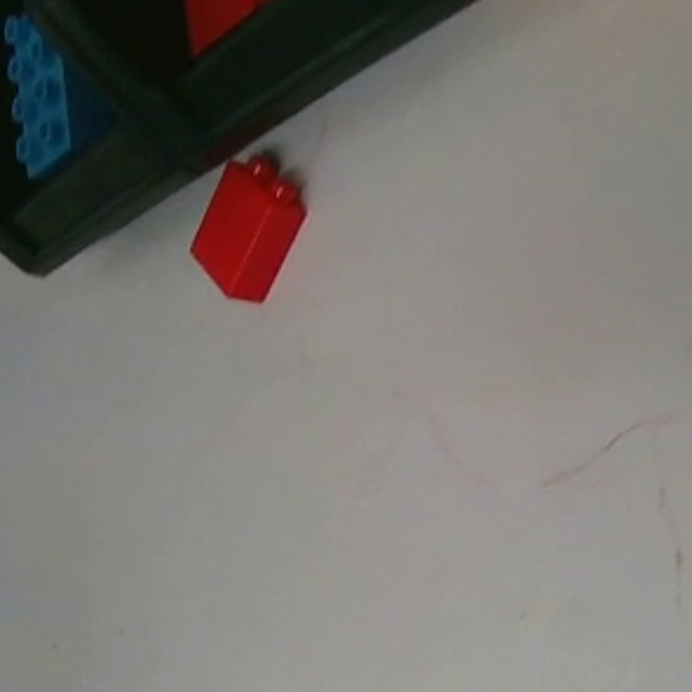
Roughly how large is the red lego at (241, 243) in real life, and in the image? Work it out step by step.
Real size ≈ 4.6 cm
Edges: (220, 290), (276, 168)
Size in pixels = sqrt((276 - 220)^2 + (290 - 168)^2) = 134 px
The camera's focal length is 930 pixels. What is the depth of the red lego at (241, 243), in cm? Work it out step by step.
Depth = focal length * real size / size in pixels = 930 * 4.6 / 134 = 31.9 cm
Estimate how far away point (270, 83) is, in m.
0.275
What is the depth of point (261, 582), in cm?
33.0
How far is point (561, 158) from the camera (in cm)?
25.0
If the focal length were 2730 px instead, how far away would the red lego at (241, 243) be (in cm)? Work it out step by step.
Depth = focal length * real size / size in pixels = 2730 * 4.6 / 134 = 93.7 cm
